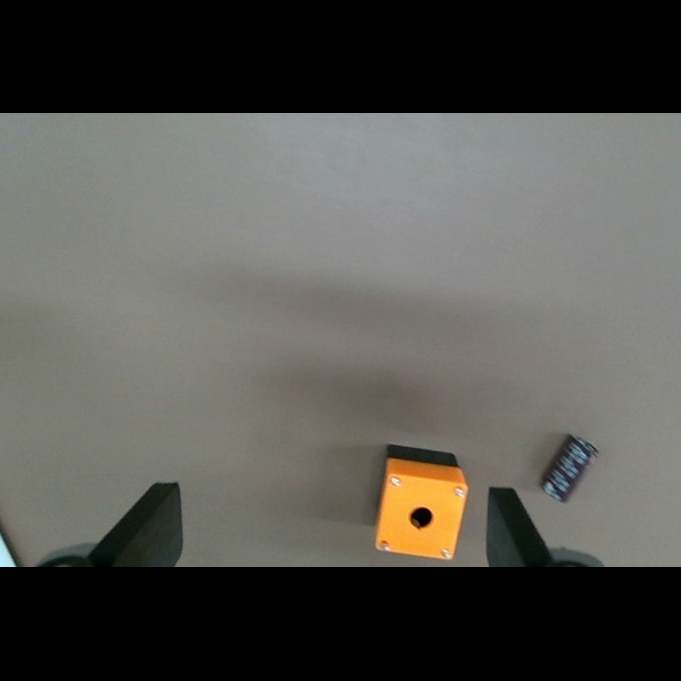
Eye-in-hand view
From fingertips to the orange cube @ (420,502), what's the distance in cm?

approx. 33.5 centimeters

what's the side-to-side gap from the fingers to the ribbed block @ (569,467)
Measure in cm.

right: 20.6 centimeters

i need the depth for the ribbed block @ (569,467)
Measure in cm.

approx. 51.1 centimeters

